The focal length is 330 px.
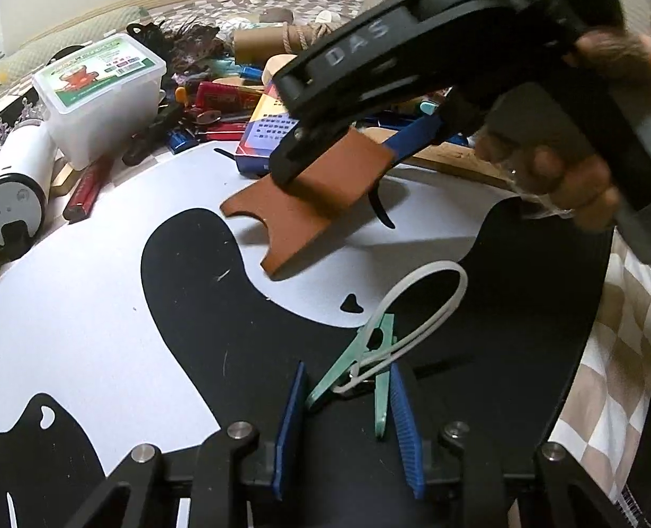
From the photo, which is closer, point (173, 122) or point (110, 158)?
point (110, 158)

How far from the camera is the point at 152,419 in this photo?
0.109 metres

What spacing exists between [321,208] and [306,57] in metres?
0.084

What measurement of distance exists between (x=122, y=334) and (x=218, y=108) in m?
0.218

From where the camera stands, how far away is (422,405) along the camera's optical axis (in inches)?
3.33

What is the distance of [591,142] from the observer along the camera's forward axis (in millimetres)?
81

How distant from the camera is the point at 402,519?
0.088 meters

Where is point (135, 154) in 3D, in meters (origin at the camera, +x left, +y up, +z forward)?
(0.155, 0.090, 0.221)

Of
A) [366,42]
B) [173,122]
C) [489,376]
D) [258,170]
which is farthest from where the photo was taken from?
[173,122]

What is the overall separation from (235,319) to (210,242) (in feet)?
0.174

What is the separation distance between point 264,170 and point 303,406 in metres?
0.149

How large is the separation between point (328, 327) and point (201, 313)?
6.0 cm

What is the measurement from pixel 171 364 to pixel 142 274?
0.057 metres

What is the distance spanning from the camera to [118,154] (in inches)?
9.08

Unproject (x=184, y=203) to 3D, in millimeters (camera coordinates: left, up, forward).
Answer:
(90, 39, 192)

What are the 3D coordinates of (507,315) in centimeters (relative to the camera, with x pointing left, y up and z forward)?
(-9.3, -2.5, 14.7)

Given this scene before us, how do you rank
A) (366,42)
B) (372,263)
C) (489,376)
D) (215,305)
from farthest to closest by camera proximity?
(372,263) > (215,305) > (489,376) > (366,42)

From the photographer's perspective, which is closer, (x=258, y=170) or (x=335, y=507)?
(x=335, y=507)

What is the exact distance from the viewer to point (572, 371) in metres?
0.124

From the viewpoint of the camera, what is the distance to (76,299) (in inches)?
5.62

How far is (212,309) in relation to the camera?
144 mm

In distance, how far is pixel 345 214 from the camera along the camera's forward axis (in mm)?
189
